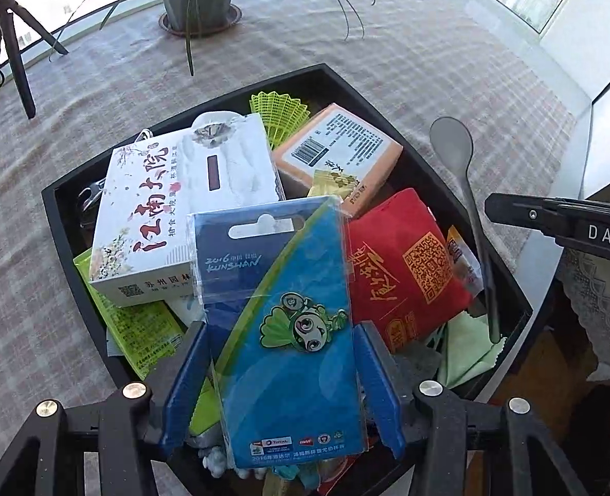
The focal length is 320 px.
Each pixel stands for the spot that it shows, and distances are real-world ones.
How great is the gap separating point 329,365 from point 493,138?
46.2 cm

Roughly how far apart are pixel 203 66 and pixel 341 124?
8.70 inches

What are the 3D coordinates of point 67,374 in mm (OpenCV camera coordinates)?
(-200, 110, 197)

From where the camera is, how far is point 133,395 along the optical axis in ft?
0.225

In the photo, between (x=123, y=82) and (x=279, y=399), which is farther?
(x=123, y=82)

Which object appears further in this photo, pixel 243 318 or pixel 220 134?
pixel 220 134

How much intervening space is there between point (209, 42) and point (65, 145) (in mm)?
248

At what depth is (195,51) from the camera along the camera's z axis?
0.361 m

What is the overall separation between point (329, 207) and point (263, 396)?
0.078 metres

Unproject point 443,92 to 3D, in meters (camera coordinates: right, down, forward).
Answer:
(0.225, -0.245, 0.425)

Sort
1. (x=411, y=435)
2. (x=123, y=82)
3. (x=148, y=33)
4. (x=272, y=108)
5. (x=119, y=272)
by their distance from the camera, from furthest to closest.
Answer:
(x=148, y=33)
(x=123, y=82)
(x=272, y=108)
(x=119, y=272)
(x=411, y=435)

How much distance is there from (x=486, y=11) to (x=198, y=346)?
1304 mm

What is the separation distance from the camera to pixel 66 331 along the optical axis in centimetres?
21.0

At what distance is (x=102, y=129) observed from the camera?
0.288 meters

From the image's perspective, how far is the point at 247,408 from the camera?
0.110 m

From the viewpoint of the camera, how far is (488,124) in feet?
1.380

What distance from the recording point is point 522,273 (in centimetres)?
32.4

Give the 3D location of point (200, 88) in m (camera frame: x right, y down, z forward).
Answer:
(-0.125, -0.195, 0.333)

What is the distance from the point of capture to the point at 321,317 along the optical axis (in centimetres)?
11.7

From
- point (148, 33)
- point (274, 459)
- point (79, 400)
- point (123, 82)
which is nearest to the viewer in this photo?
point (274, 459)

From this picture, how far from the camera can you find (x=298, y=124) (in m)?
0.282

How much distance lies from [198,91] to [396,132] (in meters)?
0.233

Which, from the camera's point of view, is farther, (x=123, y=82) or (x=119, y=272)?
(x=123, y=82)
